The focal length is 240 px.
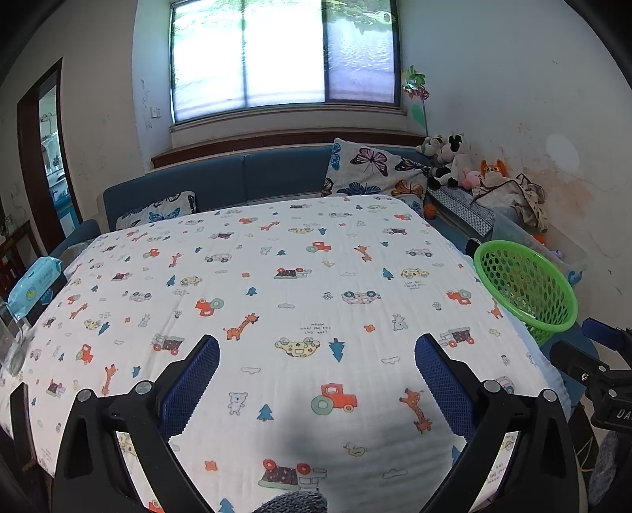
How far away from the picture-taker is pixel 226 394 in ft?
0.709

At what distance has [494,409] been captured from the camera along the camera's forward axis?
0.051 metres

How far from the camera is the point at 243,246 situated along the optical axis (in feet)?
1.504

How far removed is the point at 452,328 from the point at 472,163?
1323mm

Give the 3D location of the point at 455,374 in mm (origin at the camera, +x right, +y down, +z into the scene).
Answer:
(52, 39, 73)

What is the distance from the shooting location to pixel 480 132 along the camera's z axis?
3.248ft

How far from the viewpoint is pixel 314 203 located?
24.77 inches

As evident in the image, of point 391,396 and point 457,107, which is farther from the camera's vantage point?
point 457,107

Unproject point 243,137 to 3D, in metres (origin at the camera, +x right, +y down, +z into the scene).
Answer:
(-0.483, -0.879, 1.415)

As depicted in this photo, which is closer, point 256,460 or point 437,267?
point 256,460

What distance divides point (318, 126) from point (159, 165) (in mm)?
1285

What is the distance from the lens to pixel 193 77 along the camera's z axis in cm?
141.5

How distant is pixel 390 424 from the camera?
186 millimetres

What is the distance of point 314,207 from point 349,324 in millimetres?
387

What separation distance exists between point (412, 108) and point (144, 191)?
1.933 metres

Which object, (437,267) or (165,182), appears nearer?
(437,267)

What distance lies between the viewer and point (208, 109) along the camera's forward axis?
5.308 feet

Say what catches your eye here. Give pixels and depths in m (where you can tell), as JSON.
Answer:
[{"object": "blue sofa", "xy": [245, 178], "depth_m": 1.268}, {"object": "basket", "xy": [525, 288]}]
